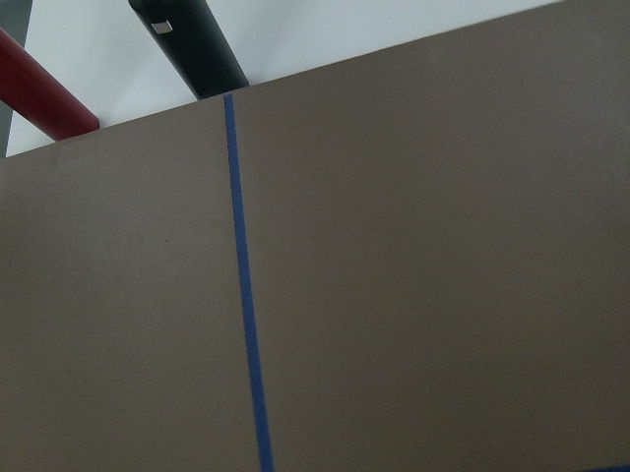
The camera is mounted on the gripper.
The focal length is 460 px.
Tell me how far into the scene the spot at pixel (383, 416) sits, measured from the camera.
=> about 13.0 in
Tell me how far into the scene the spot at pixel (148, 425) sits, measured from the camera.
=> about 14.8 in
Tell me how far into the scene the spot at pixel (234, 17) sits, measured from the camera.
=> about 21.3 in
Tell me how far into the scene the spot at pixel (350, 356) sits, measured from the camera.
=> about 13.8 in
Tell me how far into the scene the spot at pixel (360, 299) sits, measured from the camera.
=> about 14.3 in
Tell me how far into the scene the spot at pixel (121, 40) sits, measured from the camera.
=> about 22.3 in
